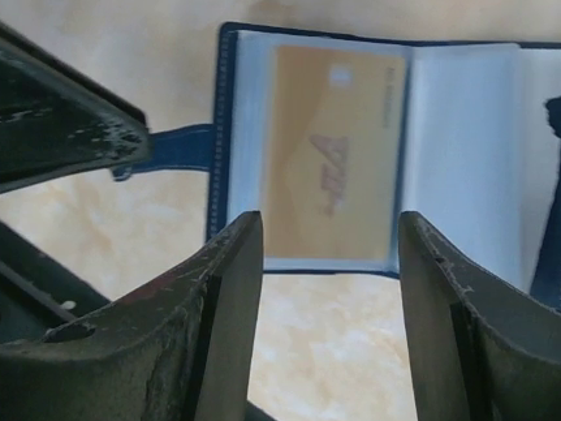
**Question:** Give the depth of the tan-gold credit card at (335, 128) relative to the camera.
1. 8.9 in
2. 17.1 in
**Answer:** 1.

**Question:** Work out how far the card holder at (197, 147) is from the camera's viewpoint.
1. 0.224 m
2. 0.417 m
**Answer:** 1.

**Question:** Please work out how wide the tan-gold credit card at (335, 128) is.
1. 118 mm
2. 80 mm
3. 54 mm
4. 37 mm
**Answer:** 3.

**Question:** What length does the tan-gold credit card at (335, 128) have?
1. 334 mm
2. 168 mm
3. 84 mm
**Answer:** 3.

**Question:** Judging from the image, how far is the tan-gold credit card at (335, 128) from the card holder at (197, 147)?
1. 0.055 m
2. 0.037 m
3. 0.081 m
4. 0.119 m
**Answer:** 1.

